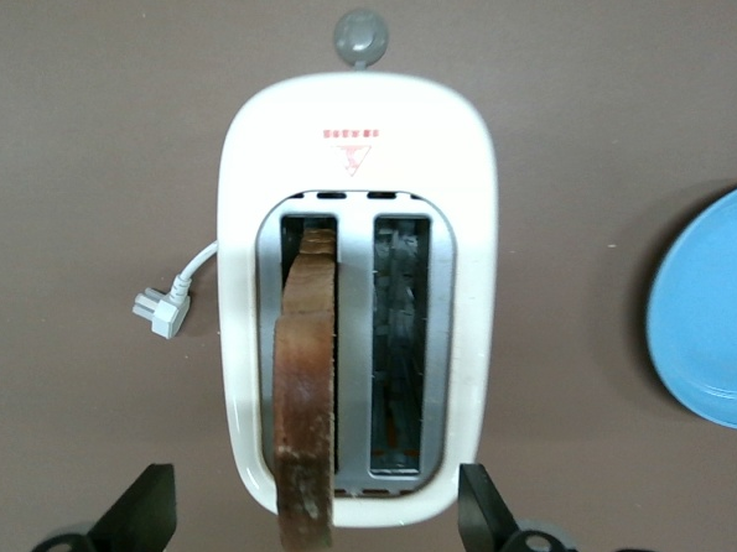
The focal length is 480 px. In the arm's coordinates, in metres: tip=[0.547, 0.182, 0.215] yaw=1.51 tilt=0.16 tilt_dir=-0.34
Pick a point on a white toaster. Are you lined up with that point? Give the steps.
White toaster: at (357, 126)
Where the gripper would land: (318, 473)
Gap right in the picture ≈ 0.014 m
Gap up in the picture ≈ 0.118 m
Picture right, in the arm's axes = (cos(yaw), sin(yaw)) = (cos(1.51), sin(1.51)) = (0.061, 0.998)
Picture up, in the arm's axes = (-sin(yaw), cos(yaw)) = (-0.998, 0.061)
Move = gap right * picture right + gap up * picture up = 0.014 * (0.061, 0.998) + 0.118 * (-0.998, 0.061) = (-0.117, 0.021) m
Target = tip + move = (0.547, 0.182) + (-0.117, 0.021) = (0.430, 0.203) m
Distance to move = sqrt((-0.117)^2 + 0.021^2) = 0.119 m
Lined up (within 0.02 m)? 0.119 >= 0.02, so no
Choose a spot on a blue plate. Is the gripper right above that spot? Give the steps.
Blue plate: at (702, 312)
Where the gripper would land: (318, 473)
Gap right in the picture ≈ 0.277 m
Gap up in the picture ≈ -0.010 m, after correcting for the viewing angle (in raw pixels, the point is above the landing spot)
Picture right, in the arm's axes = (cos(yaw), sin(yaw)) = (cos(1.51), sin(1.51)) = (0.061, 0.998)
Picture up, in the arm's axes = (-sin(yaw), cos(yaw)) = (-0.998, 0.061)
Move = gap right * picture right + gap up * picture up = 0.277 * (0.061, 0.998) + (-0.010) * (-0.998, 0.061) = (0.027, 0.276) m
Target = tip + move = (0.547, 0.182) + (0.027, 0.276) = (0.574, 0.458) m
Distance to move = sqrt(0.027^2 + 0.276^2) = 0.277 m
Lined up (within 0.02 m)? 0.277 >= 0.02, so no
